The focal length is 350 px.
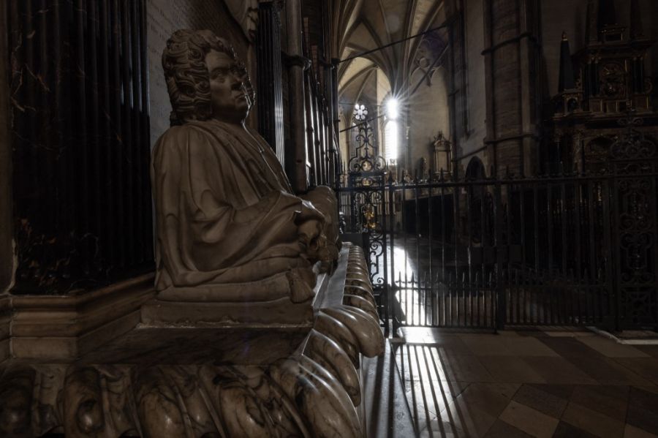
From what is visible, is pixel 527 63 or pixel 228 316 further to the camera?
pixel 527 63

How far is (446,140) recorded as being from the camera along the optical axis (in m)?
16.6

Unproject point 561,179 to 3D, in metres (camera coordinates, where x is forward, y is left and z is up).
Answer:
(4.36, -2.90, 0.49)

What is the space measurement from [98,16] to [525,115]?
1004 cm

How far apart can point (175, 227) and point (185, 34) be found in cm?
77

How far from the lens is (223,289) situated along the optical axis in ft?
4.00

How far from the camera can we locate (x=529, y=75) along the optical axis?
30.2 feet

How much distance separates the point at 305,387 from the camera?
84 centimetres

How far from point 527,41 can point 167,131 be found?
10.6m

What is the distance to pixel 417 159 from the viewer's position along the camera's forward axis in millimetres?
18266

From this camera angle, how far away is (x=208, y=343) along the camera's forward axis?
1.06 m

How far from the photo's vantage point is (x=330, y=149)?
13.1 meters

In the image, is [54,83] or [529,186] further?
[529,186]

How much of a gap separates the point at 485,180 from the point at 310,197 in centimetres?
315

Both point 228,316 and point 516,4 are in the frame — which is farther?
point 516,4

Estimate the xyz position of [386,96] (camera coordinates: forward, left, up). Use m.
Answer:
(26.16, -4.29, 9.13)

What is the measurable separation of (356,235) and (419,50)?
58.0 feet

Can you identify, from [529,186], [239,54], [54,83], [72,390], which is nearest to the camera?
[72,390]

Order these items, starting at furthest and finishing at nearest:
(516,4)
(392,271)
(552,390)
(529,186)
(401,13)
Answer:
(401,13) → (516,4) → (529,186) → (392,271) → (552,390)

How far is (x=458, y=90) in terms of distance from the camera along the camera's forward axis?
14000 mm

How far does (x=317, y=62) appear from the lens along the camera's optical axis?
9297mm

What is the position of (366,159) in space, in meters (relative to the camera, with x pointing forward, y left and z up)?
(6.49, -0.70, 1.11)

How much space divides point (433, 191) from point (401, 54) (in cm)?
1084
